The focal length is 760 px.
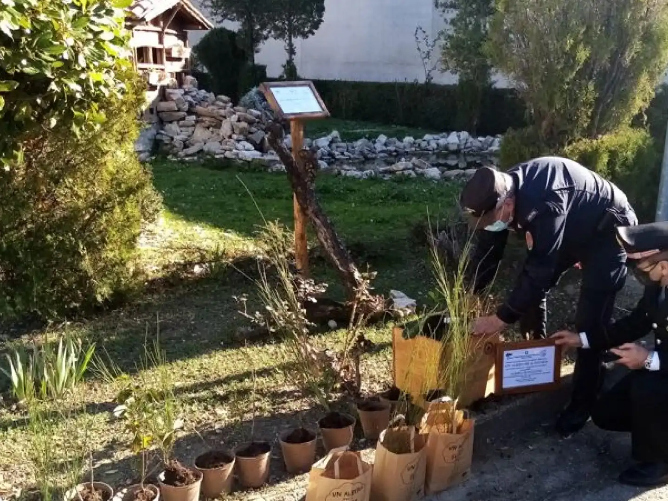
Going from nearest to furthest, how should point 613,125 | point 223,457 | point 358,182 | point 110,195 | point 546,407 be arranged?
point 223,457 < point 546,407 < point 110,195 < point 613,125 < point 358,182

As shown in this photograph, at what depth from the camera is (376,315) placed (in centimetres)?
532

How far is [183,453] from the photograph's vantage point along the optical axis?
3.67 metres

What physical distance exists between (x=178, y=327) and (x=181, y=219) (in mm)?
2864

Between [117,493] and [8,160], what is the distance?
1469mm

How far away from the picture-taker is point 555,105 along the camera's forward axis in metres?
5.99

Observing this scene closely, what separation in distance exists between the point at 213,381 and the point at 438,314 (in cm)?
140

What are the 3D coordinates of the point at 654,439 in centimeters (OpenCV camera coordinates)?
(153, 90, 353)

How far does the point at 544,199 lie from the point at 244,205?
5733 mm

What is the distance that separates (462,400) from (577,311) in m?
0.79

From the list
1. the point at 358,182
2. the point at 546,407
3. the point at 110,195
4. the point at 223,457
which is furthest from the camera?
the point at 358,182

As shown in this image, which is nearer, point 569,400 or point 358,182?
point 569,400

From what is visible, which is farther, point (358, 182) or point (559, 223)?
point (358, 182)

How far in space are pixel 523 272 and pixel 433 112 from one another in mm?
18514

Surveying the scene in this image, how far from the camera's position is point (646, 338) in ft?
17.3

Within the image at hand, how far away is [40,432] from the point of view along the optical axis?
121 inches

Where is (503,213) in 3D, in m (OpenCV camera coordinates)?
(0.82, -0.18, 3.61)

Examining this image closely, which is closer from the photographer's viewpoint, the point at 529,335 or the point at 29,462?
the point at 29,462

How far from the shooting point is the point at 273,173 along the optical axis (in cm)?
1203

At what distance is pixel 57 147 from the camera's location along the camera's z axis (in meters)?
4.94

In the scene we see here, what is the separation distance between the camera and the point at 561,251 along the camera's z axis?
393cm

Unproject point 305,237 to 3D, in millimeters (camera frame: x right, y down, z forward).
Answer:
(-196, -93, 5325)

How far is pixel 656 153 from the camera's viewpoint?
6.80m
